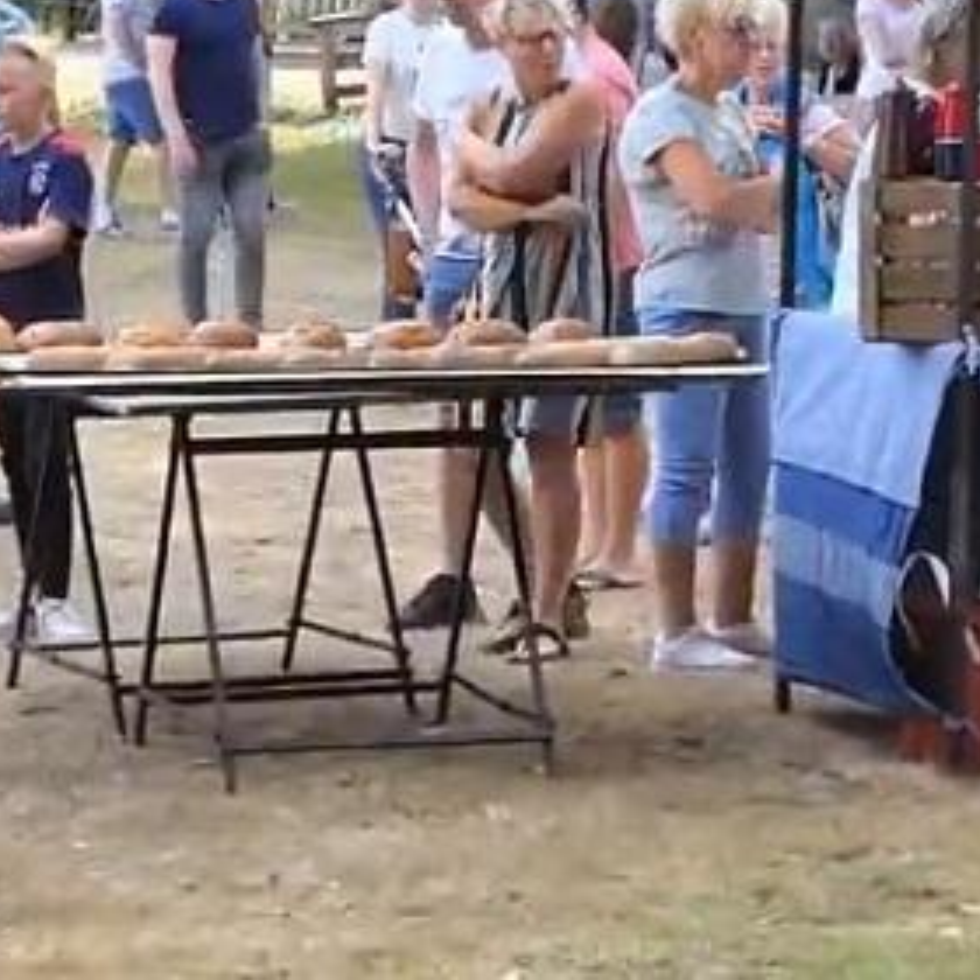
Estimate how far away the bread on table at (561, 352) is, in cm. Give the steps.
Edge pixels: (518, 354), (613, 351)
True size ≈ 19.6 cm
Size in pixels = √((613 − 518)² + (354 − 351)²) = 95 px
Focal length ≈ 4200 px
Depth = focal length × true size / size in pixels = 4200 × 19.6 / 95 = 866.5 cm
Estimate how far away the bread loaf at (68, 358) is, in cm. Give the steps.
Edge pixels: (28, 359), (108, 358)
True size ≈ 16.2 cm
Size in pixels = √((108 − 28)² + (359 − 358)²) = 80 px
Depth = focal length × true size / size in pixels = 4200 × 16.2 / 80 = 850.5 cm
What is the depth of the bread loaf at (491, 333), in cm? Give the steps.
Edge pixels: (447, 335), (527, 335)
True size ≈ 17.1 cm
Size in pixels = 527 − 447 = 80 px
Depth = focal length × true size / size in pixels = 4200 × 17.1 / 80 = 897.8 cm
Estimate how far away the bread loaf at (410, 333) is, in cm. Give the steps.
Edge pixels: (368, 342), (442, 333)
True size ≈ 15.7 cm
Size in pixels = √((442 − 368)² + (342 − 333)²) = 75 px
Depth = focal length × true size / size in pixels = 4200 × 15.7 / 75 = 879.2 cm
